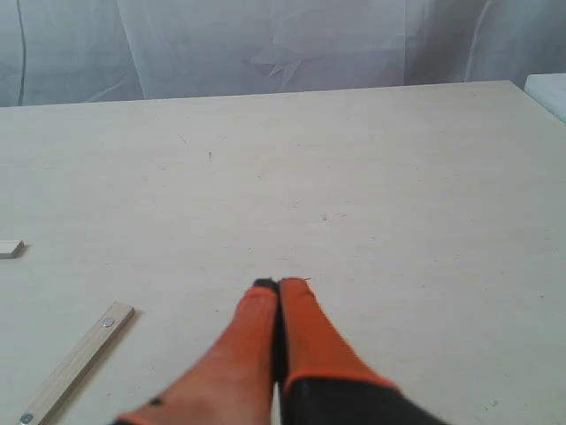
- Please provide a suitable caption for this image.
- An orange gripper over a nearly bare tabletop.
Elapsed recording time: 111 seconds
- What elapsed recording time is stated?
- 111 seconds
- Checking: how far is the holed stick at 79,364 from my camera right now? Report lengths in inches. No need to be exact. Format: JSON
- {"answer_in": 12}
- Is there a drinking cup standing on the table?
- No, there is no drinking cup on the table.
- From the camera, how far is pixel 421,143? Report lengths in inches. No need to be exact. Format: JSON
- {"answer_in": 21}
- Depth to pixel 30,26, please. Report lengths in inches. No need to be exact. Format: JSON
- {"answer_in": 28}
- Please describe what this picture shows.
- The picture shows an orange and black gripper above a pale, mostly empty tabletop, with a light-coloured stick at the lower left, part of another light piece at the left edge, and a greyish sheet behind the table.
